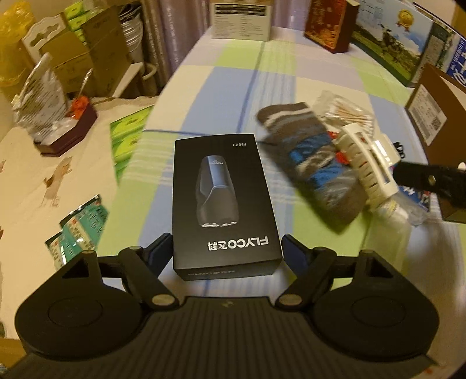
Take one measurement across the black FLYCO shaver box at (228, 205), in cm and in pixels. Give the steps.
Real size ≈ 7.4 cm
Edge pixels: (172, 209), (271, 203)
Size in pixels = sqrt((271 - 172)^2 + (209 - 203)^2) = 99 px
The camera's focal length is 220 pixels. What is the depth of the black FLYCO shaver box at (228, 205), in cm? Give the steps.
Distance from the camera = focal length * real size / size in pixels = 220 * 7.4 / 99 = 16.4 cm
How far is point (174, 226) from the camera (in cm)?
15.3
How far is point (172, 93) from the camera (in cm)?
31.7
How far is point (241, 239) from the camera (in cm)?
14.6
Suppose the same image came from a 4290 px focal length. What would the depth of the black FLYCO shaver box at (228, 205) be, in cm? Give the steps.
Distance from the camera = focal length * real size / size in pixels = 4290 * 7.4 / 99 = 320.7 cm
